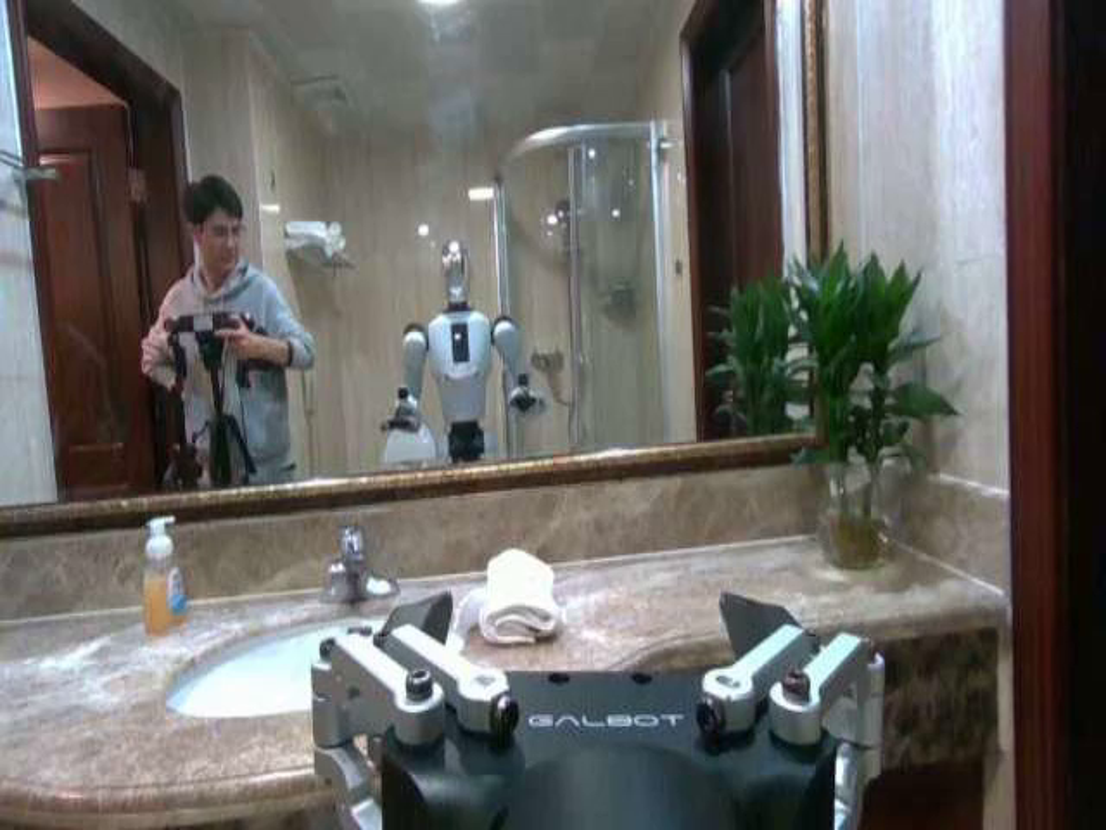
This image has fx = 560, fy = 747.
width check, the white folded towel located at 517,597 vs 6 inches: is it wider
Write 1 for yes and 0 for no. 0
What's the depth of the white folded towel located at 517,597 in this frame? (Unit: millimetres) 848 millimetres
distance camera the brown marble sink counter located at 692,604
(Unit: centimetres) 92.9 centimetres
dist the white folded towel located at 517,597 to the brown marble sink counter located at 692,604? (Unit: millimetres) 297 millimetres
